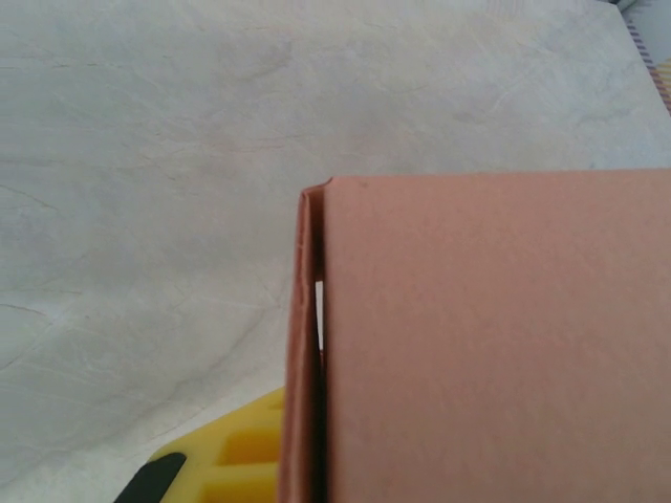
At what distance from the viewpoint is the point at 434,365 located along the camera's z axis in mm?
54

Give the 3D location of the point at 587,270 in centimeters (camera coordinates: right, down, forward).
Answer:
(3.8, 0.3, 6.0)

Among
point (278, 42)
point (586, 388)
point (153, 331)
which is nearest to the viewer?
point (586, 388)

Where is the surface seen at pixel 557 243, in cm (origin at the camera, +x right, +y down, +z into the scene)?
(3.5, -0.1, 6.3)

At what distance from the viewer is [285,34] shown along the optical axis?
31.3 cm

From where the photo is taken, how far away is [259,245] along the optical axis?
0.254 m

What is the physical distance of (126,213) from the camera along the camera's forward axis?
0.741 feet

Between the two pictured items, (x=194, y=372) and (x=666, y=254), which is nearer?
(x=666, y=254)

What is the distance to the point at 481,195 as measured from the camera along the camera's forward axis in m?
0.069

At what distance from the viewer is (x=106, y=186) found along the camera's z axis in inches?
8.88

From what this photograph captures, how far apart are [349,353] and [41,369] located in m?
0.196

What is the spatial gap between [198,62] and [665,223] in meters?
0.280

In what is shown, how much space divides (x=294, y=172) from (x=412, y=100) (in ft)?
0.466

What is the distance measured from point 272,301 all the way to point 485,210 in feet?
0.633

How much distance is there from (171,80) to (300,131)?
89 mm

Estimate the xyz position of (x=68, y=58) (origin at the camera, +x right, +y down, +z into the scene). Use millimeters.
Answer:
(-152, -113, 237)

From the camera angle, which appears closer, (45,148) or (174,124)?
(45,148)

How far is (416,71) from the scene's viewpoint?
36.6cm

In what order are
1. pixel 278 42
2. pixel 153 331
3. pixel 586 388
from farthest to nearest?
pixel 278 42 > pixel 153 331 > pixel 586 388

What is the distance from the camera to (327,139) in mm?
300

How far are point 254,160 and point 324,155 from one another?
53mm

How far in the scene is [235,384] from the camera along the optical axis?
0.224m
